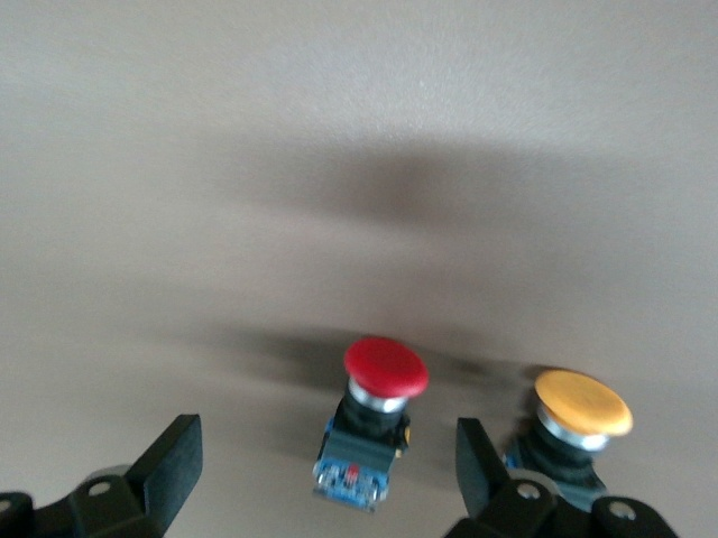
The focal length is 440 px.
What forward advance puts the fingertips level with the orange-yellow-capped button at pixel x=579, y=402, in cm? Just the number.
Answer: 1.9
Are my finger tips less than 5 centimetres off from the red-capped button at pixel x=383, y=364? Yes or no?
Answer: Yes.
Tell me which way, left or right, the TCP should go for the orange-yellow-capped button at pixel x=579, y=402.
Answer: right
